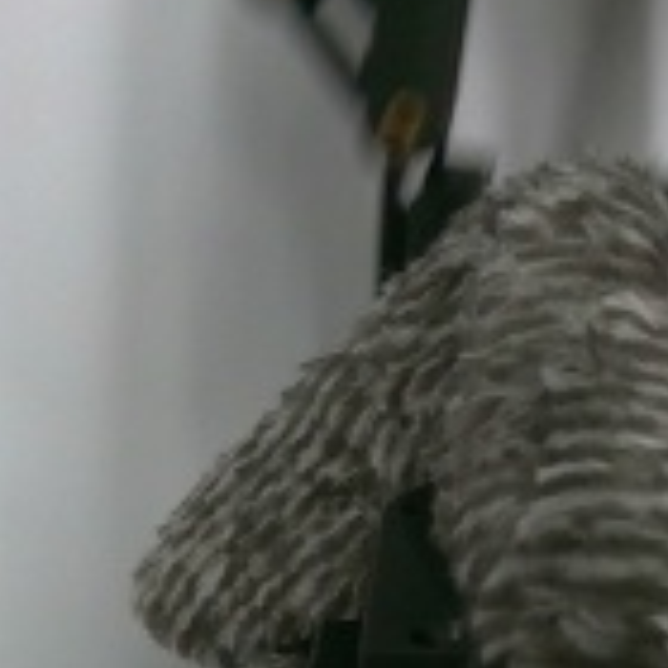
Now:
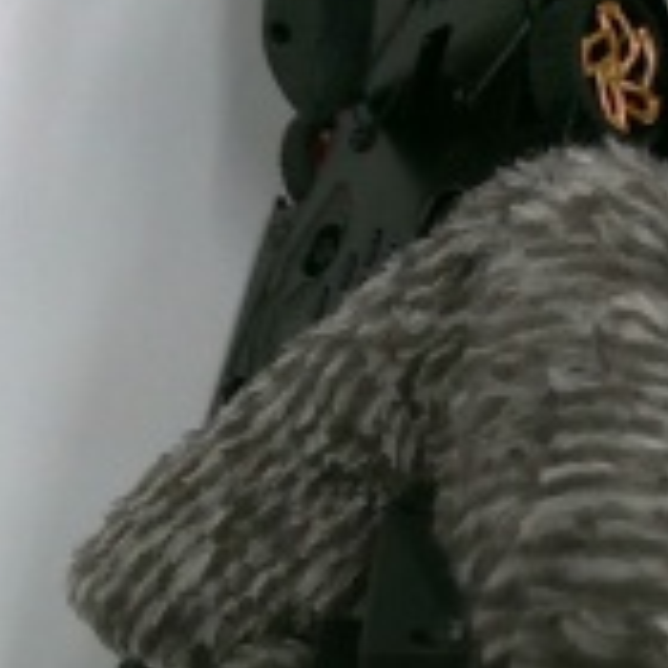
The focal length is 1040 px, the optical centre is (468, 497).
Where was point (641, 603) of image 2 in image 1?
moved
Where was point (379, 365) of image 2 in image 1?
moved
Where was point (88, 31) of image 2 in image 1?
[26, 382]
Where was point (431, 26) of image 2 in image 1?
moved
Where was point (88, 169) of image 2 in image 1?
[48, 529]
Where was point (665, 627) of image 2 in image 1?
moved
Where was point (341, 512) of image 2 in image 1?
moved
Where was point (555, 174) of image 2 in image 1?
moved
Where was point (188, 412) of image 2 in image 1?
out of view
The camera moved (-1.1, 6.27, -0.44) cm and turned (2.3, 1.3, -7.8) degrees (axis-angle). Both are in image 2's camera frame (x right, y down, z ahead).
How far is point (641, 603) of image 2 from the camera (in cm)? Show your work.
In image 1: it moved, so can't triangulate
Depth ≈ 7.0 cm
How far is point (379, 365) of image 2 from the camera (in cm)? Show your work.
In image 1: it moved, so can't triangulate
Depth ≈ 9.2 cm
